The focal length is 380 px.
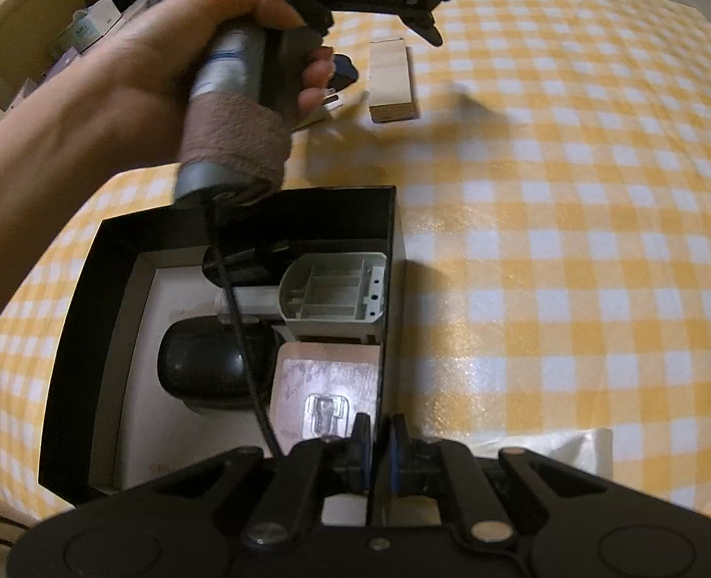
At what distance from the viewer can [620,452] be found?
0.506ft

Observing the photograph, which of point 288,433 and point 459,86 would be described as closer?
point 288,433

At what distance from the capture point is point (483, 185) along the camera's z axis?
24.1 centimetres

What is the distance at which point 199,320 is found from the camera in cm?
22.3

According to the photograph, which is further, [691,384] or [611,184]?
[611,184]

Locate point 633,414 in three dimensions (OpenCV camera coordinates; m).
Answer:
(0.151, 0.065, 0.160)

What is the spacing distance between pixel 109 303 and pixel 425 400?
0.217 meters

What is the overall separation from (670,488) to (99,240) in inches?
15.04

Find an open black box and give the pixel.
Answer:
(393,259)

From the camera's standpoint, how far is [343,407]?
18.5cm

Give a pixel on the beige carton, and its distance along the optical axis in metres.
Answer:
[393,81], 0.287 metres

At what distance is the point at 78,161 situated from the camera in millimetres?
109

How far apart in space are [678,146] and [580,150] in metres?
0.099

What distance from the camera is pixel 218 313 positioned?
0.229 m

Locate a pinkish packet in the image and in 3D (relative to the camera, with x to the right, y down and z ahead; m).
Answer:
(323, 381), at (-0.017, 0.048, 0.193)

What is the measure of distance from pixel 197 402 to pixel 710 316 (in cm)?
32.5

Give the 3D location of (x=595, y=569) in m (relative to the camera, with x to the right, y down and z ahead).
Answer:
(0.034, 0.040, 0.036)

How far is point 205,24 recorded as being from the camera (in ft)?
0.395

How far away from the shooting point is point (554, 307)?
0.197 m

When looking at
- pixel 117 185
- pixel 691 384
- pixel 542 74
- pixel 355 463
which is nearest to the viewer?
pixel 355 463
